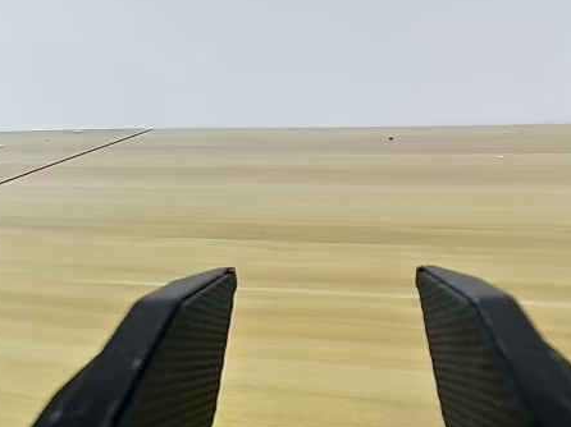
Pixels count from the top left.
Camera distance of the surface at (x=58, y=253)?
Approx. 312 mm.
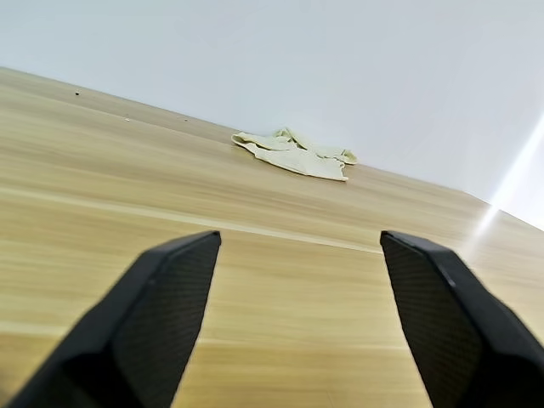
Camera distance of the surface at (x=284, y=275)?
Approx. 217 mm.
